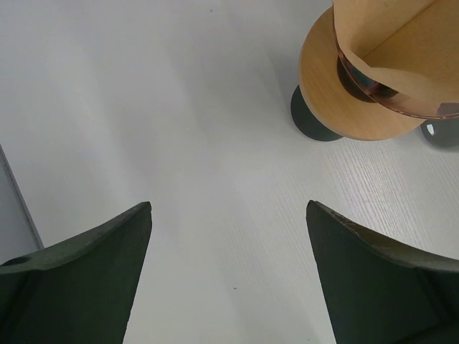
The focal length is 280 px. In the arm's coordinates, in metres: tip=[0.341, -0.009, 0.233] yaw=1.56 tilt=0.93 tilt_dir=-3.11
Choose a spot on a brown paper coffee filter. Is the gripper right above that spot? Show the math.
Brown paper coffee filter: pixel (402, 42)
Spot straight below the gripper: (240, 195)
Offset right in the image ≈ 0.127 m
Offset up in the image ≈ 0.116 m
Image right, in the arm's axes = (cos(yaw), sin(yaw)) = (cos(1.56), sin(1.56)) = (0.011, 1.000)
Image up, in the arm's axes = (-sin(yaw), cos(yaw)) = (-1.000, 0.011)
Move = offset right × image right + offset up × image up = 0.127 × (0.011, 1.000) + 0.116 × (-1.000, 0.011) = (-0.115, 0.128) m
New position = tip + move = (0.341, -0.009) + (-0.115, 0.128) = (0.226, 0.119) m
Distance to move = √((-0.115)² + 0.128²) = 0.172 m
Lined up (within 0.02 m)? 0.172 ≥ 0.02, so no
